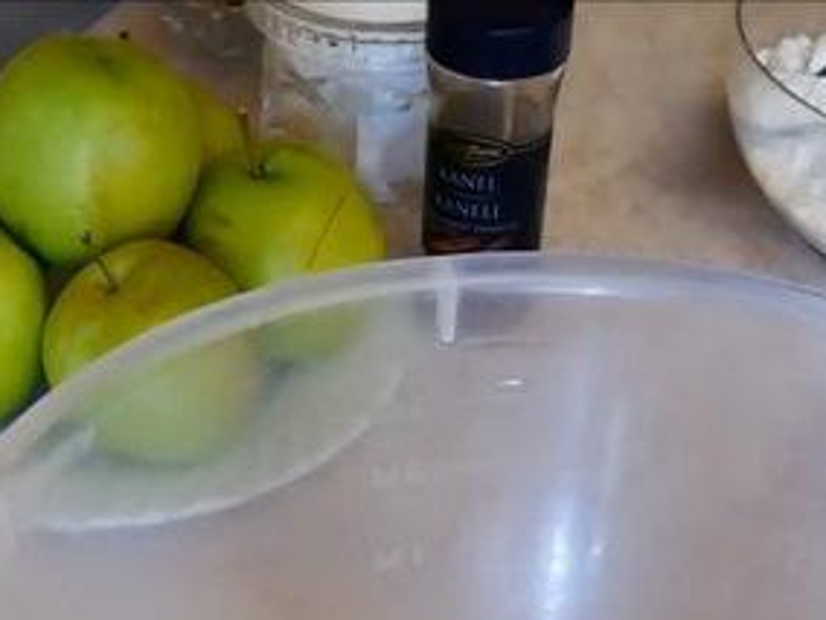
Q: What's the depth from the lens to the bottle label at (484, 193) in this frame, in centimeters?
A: 95.0
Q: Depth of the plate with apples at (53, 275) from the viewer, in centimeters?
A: 94.4
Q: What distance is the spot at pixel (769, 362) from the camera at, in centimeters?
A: 85.6
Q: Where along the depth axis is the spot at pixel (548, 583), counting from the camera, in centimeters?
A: 89.1
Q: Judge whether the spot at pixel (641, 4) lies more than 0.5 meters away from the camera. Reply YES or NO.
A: YES
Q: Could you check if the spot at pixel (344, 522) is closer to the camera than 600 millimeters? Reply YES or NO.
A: NO
